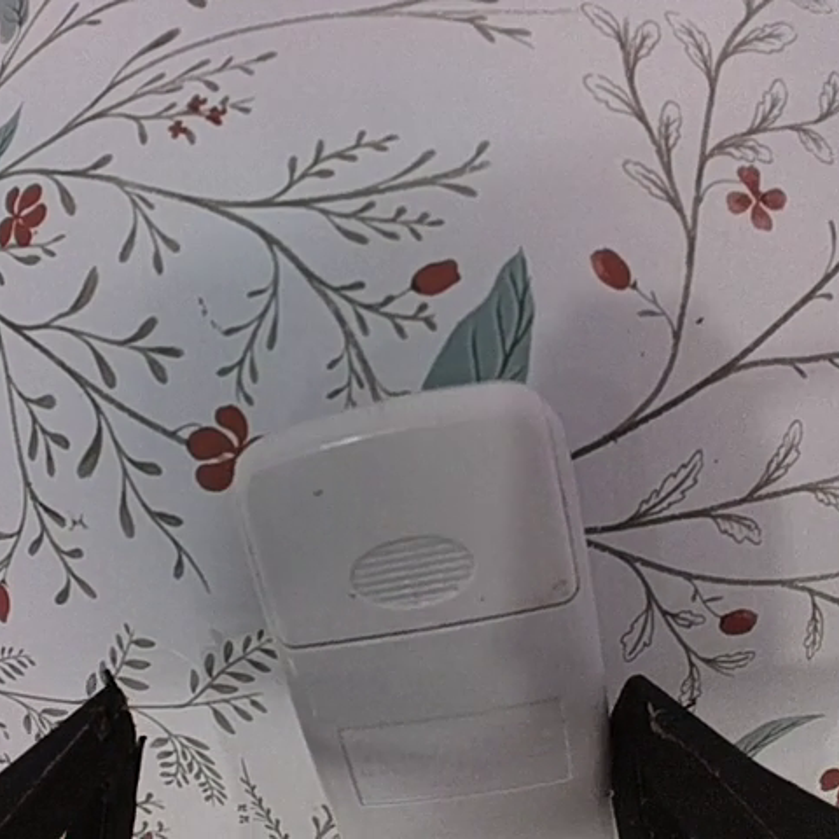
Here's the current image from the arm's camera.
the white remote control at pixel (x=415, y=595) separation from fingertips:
30 millimeters.
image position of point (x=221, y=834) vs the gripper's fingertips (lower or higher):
Lower.
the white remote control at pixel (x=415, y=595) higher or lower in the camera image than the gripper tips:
Higher.
